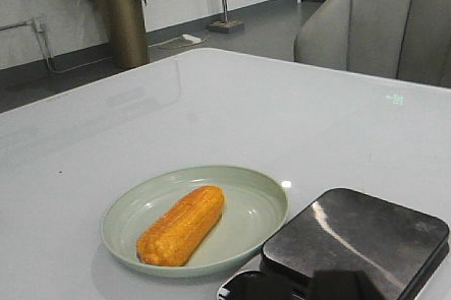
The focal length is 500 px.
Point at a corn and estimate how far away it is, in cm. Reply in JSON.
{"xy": [174, 236], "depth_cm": 47.2}
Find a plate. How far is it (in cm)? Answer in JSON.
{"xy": [256, 207], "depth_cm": 57.1}
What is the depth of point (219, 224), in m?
0.55
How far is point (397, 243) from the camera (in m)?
0.45
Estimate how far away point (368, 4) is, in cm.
123.6
